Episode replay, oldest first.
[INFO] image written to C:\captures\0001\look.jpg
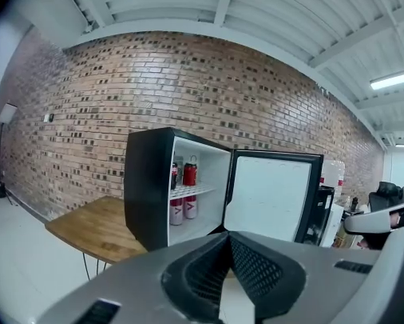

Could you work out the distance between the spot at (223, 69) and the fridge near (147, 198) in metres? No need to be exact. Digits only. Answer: 1.26
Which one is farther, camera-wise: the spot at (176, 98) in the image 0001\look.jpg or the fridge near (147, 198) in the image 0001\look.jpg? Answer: spot at (176, 98) in the image 0001\look.jpg
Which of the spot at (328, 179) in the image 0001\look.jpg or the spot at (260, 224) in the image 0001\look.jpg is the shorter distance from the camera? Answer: spot at (260, 224) in the image 0001\look.jpg
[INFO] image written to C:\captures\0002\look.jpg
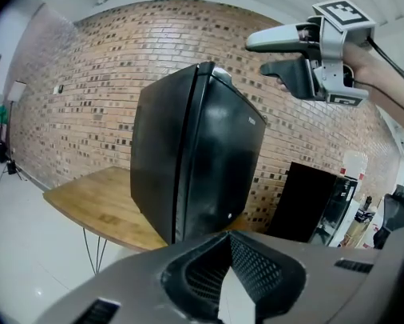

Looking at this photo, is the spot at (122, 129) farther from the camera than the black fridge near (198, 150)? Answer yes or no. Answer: yes
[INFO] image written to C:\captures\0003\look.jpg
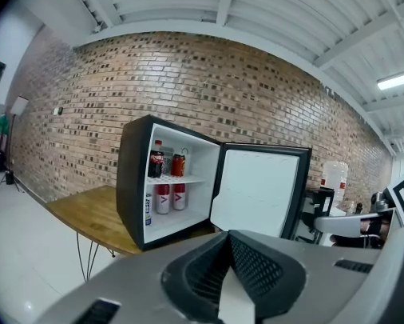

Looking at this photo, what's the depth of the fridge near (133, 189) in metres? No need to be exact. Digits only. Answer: 0.40
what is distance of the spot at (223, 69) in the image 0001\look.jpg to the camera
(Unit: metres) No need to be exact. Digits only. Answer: 1.01
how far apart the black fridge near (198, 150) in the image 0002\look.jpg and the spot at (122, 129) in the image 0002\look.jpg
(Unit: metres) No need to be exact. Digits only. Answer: 1.02
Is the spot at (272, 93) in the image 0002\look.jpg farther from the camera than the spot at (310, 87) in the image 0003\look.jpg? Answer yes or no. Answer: no
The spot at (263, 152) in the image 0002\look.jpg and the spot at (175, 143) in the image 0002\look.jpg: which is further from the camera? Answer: spot at (263, 152) in the image 0002\look.jpg
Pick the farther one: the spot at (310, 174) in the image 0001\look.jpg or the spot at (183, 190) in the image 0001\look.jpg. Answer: spot at (183, 190) in the image 0001\look.jpg
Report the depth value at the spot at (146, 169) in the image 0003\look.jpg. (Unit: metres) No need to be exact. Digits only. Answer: 0.38
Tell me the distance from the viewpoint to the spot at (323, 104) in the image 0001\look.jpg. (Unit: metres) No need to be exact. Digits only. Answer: 1.09
